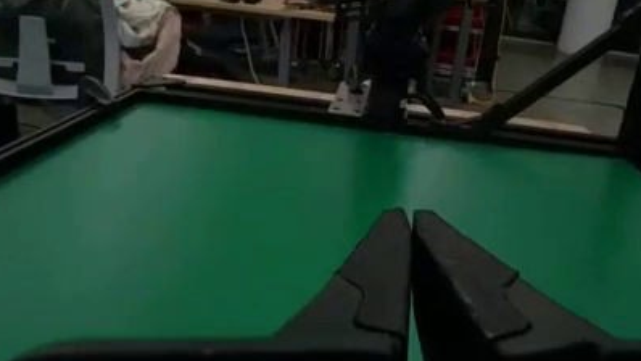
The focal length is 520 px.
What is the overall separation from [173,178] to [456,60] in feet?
10.786

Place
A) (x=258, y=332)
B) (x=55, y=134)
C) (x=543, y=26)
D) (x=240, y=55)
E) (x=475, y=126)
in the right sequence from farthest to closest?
(x=543, y=26) → (x=240, y=55) → (x=475, y=126) → (x=55, y=134) → (x=258, y=332)

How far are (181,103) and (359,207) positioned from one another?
1.263ft

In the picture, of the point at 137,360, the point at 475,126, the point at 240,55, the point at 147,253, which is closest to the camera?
the point at 137,360

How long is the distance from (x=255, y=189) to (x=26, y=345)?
0.258m

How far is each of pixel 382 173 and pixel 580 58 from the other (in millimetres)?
341

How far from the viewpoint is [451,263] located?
0.260 ft

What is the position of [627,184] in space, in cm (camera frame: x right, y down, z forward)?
(39.1, 0.6, 62.8)

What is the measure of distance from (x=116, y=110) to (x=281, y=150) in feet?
0.817

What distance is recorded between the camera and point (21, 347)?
0.334 m

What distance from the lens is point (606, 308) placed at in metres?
0.393

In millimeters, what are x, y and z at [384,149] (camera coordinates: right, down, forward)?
(85, -42, 684)

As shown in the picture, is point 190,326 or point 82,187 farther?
point 82,187

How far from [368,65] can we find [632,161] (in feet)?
1.324

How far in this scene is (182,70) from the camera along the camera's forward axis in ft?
8.648

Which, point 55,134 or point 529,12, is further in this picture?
point 529,12

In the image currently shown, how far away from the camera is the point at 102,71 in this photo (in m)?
1.901

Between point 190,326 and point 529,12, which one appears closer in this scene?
point 190,326

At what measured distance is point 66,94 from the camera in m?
1.896

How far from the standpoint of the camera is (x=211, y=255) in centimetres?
43.4

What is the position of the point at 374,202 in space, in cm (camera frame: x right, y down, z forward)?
(5.7, 2.2, 54.1)

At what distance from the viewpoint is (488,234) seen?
0.490 m

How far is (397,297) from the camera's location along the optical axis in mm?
69
